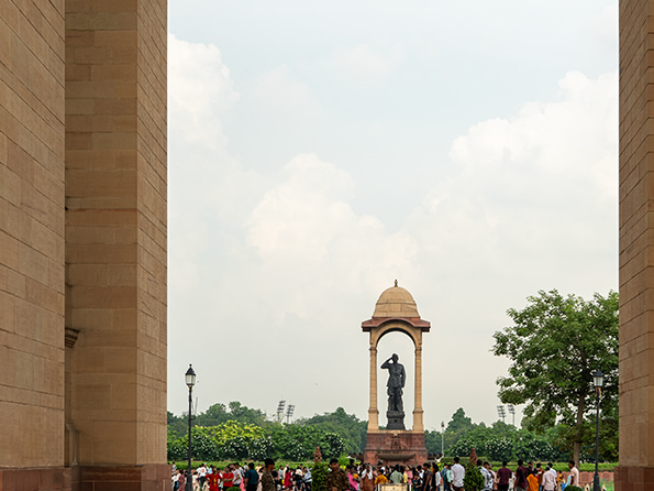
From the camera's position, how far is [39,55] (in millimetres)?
16275

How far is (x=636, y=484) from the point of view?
21953 millimetres

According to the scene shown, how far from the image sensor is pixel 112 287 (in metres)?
22.4

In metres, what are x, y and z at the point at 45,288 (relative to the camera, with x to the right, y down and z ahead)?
(-3.50, 0.54, 16.23)

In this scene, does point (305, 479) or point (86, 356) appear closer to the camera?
point (86, 356)

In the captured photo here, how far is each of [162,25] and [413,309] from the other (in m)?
41.6

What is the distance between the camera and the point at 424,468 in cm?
4712

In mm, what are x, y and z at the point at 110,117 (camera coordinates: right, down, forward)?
(-3797, -2248, 22860)

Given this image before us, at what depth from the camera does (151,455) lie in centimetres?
2344

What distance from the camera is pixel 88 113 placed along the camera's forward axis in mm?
22948

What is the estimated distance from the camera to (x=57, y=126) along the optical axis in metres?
17.1

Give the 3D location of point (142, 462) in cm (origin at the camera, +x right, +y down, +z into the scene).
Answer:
(-321, 379, 2251)

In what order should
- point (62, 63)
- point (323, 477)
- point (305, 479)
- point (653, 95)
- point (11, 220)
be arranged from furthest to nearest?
point (305, 479) > point (323, 477) > point (653, 95) > point (62, 63) > point (11, 220)

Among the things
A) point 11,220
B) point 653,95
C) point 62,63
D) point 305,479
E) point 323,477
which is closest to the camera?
point 11,220

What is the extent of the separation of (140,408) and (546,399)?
129 ft

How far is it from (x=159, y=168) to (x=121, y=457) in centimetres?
598

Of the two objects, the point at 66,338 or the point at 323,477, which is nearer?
the point at 66,338

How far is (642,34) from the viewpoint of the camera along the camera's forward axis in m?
22.5

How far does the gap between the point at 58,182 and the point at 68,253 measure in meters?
5.80

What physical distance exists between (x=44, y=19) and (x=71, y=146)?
6.42 m

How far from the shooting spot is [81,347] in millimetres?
22333

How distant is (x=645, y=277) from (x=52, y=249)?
1031cm

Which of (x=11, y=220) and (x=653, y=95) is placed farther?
(x=653, y=95)
